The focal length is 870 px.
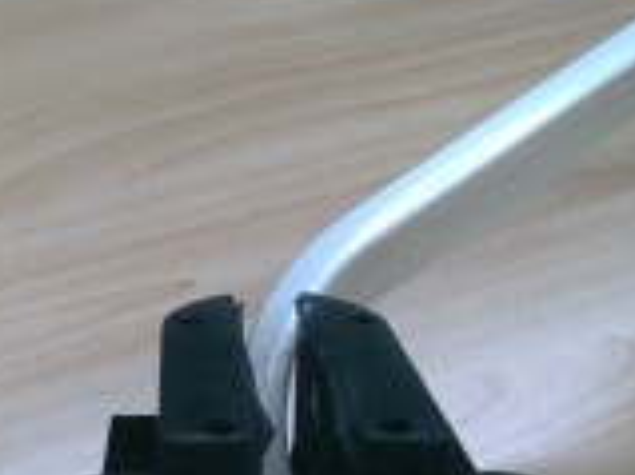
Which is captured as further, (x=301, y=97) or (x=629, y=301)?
(x=301, y=97)

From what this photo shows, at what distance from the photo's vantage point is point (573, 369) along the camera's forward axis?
0.258 metres

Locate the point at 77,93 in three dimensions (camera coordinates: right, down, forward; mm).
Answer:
(-87, -52, 312)

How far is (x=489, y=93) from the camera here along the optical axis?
0.323 metres

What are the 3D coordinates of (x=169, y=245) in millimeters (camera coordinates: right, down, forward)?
(-47, 3, 274)

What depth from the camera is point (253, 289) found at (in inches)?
10.51

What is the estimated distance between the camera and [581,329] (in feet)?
0.875

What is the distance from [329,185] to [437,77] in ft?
0.210

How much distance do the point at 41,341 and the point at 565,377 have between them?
0.499ft

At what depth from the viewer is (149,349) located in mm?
251

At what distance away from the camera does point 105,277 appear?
26.5cm

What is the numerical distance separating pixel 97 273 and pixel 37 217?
3.1 cm

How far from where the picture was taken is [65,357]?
0.247m

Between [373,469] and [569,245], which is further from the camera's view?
[569,245]

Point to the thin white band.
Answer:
[281, 325]

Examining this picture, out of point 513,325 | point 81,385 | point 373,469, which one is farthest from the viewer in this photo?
point 513,325

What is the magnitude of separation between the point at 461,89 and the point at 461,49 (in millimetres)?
21

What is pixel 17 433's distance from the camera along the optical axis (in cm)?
23.1
